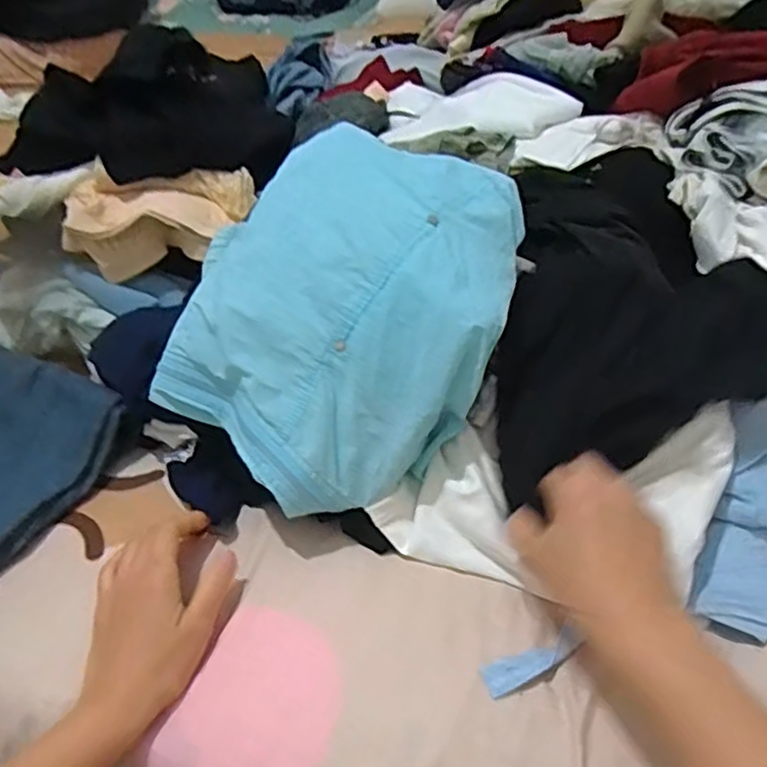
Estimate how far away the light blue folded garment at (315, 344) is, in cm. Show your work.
Edges: (442, 155), (286, 517)
Actual span ≈ 29.0 cm
Apparent span = √((442 - 286)² + (517 - 155)²) = 394 px
Focal length ≈ 700 px
Distance = focal length · actual span / apparent span = 700 · 29.0 / 394 = 51.5 cm
